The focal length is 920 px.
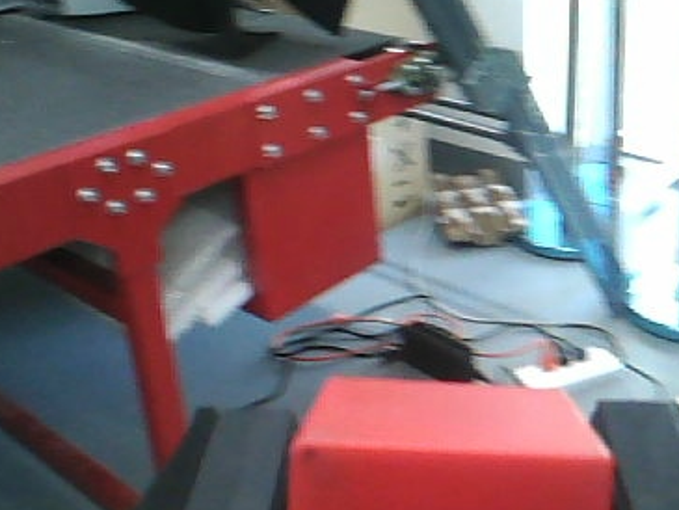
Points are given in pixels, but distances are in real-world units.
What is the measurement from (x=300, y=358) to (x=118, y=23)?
793 mm

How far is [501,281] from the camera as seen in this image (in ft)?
7.544

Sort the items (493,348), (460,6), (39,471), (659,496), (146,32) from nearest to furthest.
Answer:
(659,496), (460,6), (146,32), (39,471), (493,348)

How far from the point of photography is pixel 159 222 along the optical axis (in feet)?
3.704

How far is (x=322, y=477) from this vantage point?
93 millimetres

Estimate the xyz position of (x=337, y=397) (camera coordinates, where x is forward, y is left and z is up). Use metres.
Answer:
(0.105, 0.000, -0.016)

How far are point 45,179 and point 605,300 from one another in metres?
1.417

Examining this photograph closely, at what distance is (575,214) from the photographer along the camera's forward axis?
1.842m

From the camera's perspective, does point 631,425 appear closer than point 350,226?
Yes

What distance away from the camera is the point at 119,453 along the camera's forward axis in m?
1.802

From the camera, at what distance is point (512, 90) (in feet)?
5.122

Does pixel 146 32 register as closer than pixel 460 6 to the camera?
No

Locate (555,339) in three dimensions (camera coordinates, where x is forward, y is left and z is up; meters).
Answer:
(2.013, -0.480, -0.188)

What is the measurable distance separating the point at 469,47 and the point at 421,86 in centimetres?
11.5

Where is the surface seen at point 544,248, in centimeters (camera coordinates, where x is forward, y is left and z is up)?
(242.6, -55.0, 1.8)

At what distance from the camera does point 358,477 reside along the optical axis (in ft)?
0.302

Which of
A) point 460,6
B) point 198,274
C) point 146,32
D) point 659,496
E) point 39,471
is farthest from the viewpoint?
point 39,471

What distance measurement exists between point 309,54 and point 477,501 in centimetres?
133.0

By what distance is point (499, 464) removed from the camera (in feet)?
0.298

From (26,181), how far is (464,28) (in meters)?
0.736

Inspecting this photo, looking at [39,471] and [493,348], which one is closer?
[39,471]

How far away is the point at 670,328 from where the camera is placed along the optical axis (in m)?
1.990

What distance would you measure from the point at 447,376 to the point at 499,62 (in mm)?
655
